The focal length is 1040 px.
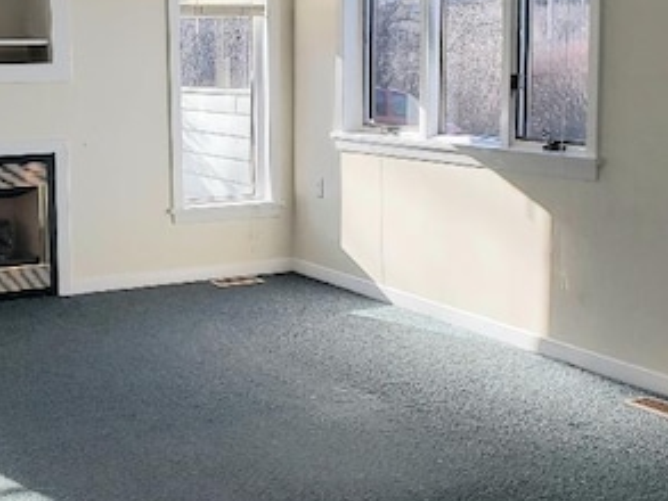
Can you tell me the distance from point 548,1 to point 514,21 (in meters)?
0.17

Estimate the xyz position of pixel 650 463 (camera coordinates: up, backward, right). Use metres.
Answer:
(-0.68, -3.61, 1.01)

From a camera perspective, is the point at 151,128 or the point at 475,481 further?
the point at 151,128

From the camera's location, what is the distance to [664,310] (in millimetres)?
4282

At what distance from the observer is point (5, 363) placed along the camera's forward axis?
4.54 meters

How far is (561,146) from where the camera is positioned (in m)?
4.65

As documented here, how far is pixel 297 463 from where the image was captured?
3512 millimetres

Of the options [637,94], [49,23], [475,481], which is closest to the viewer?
[475,481]

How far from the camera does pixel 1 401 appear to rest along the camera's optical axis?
401 centimetres

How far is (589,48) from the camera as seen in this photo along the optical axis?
4430mm

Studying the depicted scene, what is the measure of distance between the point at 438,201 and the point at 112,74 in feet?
6.50

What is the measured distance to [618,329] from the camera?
4.48 metres

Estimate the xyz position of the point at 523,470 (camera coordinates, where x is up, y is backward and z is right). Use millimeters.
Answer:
(-694, -3512, 591)

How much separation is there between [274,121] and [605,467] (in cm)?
337

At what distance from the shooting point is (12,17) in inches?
234

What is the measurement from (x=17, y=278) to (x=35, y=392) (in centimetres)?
169

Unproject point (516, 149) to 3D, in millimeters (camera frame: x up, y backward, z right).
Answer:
(462, -4811, 808)

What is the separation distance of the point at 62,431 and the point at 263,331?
1584mm

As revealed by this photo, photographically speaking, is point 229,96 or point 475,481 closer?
point 475,481

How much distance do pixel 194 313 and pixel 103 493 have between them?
2301mm

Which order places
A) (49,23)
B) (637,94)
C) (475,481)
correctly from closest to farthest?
(475,481)
(637,94)
(49,23)

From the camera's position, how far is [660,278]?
14.0 feet

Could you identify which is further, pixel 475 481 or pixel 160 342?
pixel 160 342
